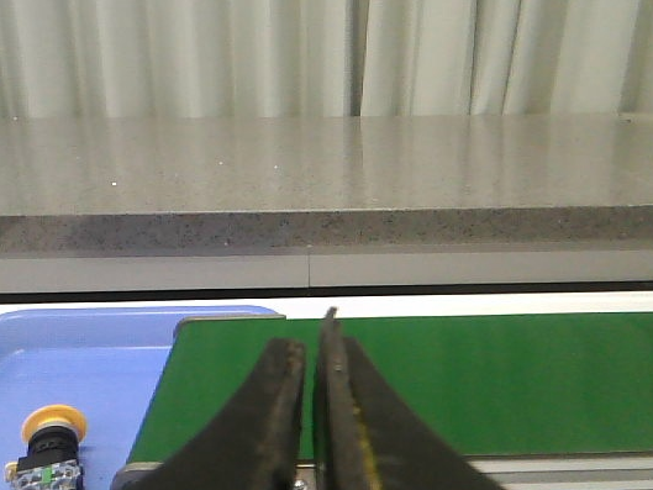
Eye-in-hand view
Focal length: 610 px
How far away from the viewer does the green belt @ [511, 377] sit?
=> Roughly 37 cm.
I'd like the distance from the camera to the surface at [522, 263].
=> Roughly 62 cm.
